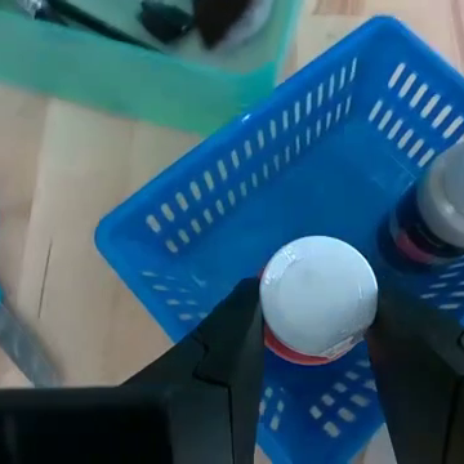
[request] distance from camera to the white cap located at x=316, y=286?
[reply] approximately 9.5 centimeters
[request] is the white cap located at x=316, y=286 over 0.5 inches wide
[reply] yes
